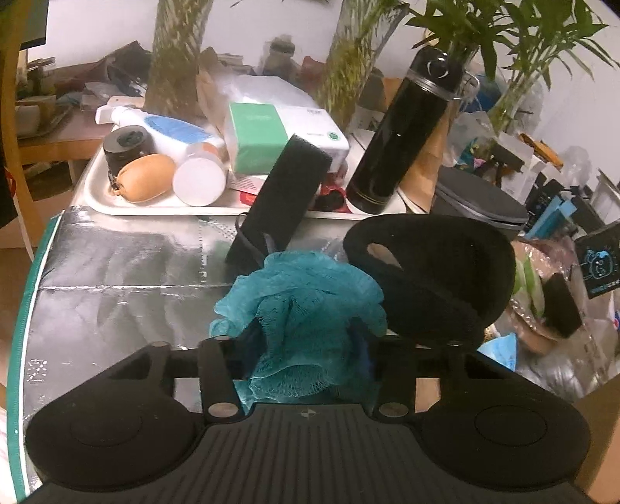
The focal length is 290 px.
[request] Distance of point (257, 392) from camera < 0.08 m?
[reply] no
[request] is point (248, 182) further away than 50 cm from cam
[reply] no
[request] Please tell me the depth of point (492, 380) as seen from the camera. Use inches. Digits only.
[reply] 2.4
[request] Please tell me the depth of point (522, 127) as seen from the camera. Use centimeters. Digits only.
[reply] 94.9
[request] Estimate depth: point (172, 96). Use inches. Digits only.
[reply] 12.8
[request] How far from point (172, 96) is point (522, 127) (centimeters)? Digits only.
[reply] 138.9
